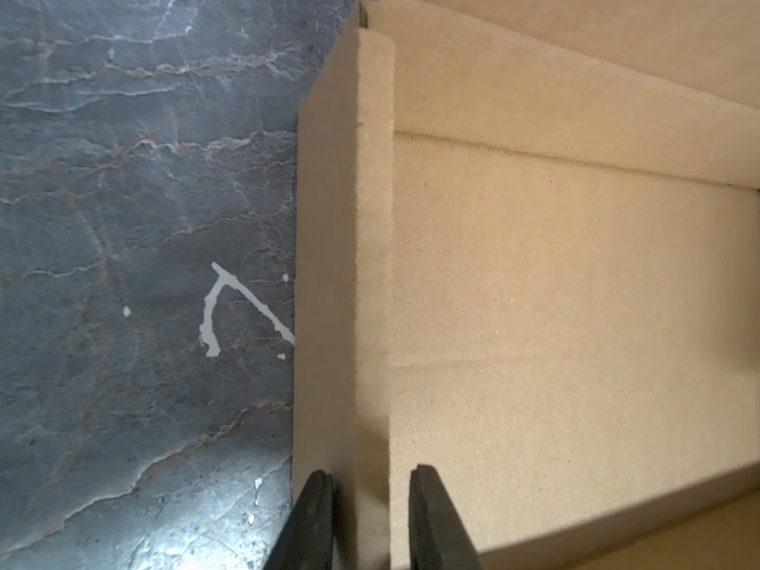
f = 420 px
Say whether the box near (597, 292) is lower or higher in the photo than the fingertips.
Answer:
Higher
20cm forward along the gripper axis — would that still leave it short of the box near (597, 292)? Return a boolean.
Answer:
False
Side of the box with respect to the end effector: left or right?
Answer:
right
